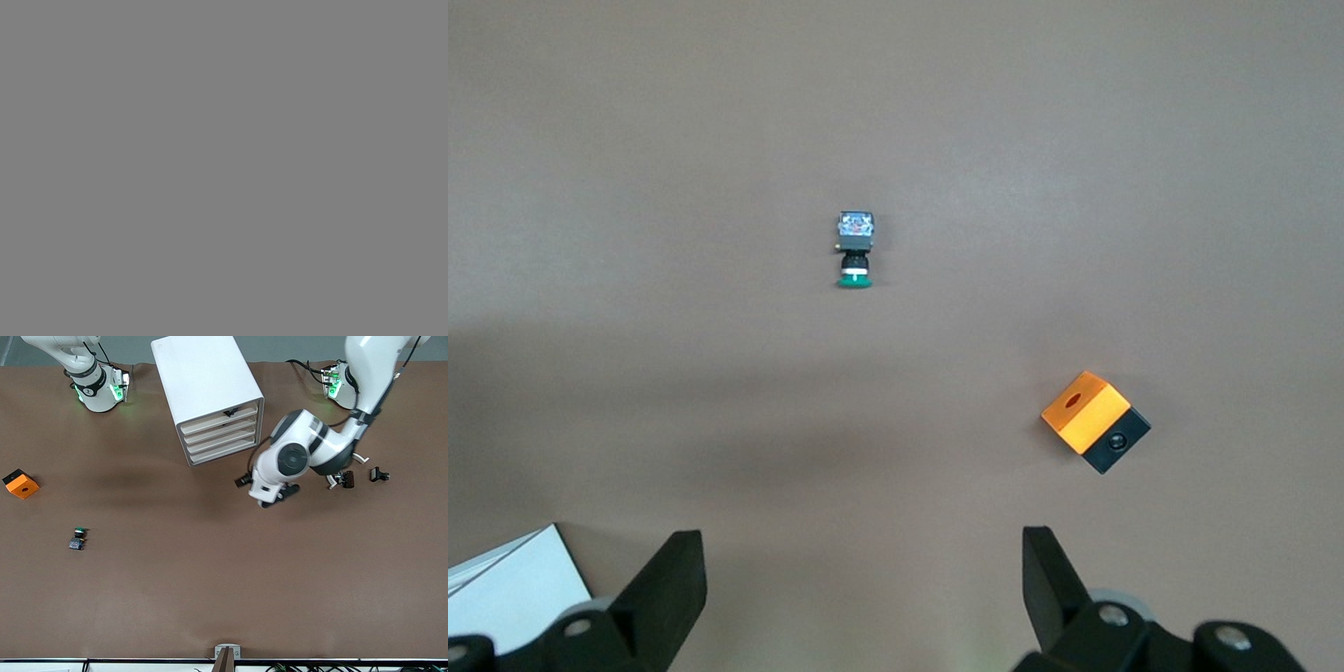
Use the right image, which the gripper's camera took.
- Left or right of the gripper: the orange box at (1092, 421)?
[A] left
[B] right
- [B]
- How far is the orange box at (1092, 421) from me, looking through this camera?
[A] 85.2 cm
[B] 53.7 cm
- [B]
